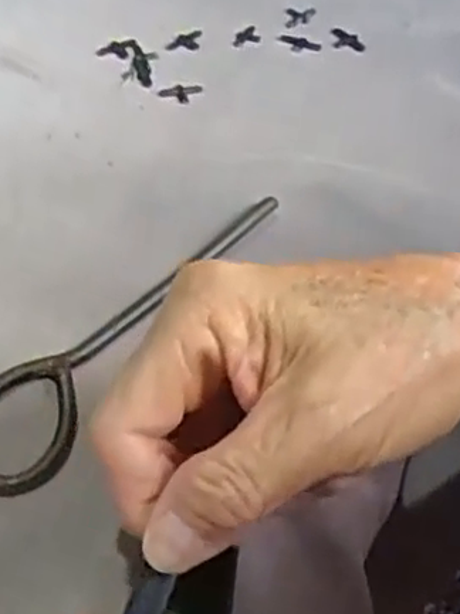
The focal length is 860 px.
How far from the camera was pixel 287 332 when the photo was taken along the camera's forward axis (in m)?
0.22

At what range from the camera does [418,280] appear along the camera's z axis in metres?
0.23

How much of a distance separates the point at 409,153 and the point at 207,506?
0.859 ft

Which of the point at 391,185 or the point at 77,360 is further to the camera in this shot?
the point at 391,185

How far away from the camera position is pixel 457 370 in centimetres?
22.0

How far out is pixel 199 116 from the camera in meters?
0.43

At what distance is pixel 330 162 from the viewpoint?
41.1cm

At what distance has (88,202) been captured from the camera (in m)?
0.38

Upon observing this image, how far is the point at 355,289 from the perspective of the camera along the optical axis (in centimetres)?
22.3

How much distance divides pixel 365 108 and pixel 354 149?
3.5 cm

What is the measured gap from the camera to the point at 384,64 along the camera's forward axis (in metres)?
0.47

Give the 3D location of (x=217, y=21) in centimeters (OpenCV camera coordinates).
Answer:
(-0.8, -15.0, 48.2)

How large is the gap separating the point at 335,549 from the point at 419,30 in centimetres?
30.9

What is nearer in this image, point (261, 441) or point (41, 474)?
point (261, 441)

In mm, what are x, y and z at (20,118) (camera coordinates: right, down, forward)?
(-101, -90, 420)

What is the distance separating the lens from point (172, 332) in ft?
0.73

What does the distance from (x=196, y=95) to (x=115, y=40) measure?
5.9cm

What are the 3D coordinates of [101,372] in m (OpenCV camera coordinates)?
(-0.049, 0.025, 0.328)

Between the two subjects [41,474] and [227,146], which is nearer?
[41,474]

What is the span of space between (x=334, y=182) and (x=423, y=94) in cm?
8.6

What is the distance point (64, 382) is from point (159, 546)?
12.2cm

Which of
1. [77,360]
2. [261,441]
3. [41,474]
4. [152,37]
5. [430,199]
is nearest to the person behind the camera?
[261,441]

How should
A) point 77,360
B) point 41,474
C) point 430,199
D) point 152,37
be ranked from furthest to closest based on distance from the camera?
1. point 152,37
2. point 430,199
3. point 77,360
4. point 41,474
